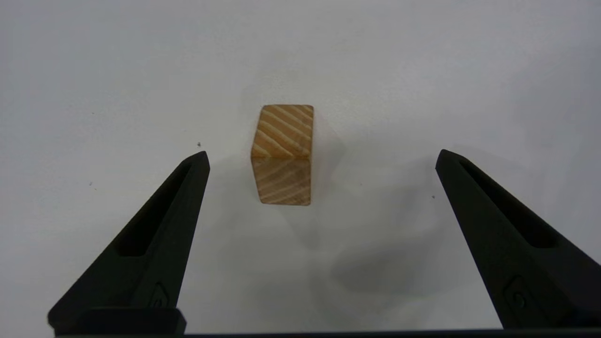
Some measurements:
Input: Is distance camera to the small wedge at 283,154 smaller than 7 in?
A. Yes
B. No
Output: A
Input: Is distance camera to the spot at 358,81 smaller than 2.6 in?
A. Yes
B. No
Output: B
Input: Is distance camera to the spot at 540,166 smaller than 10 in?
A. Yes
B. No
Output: A
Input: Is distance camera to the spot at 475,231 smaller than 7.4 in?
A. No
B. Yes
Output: B
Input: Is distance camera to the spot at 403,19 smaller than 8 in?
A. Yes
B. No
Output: A
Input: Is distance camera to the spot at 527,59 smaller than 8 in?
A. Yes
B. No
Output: A
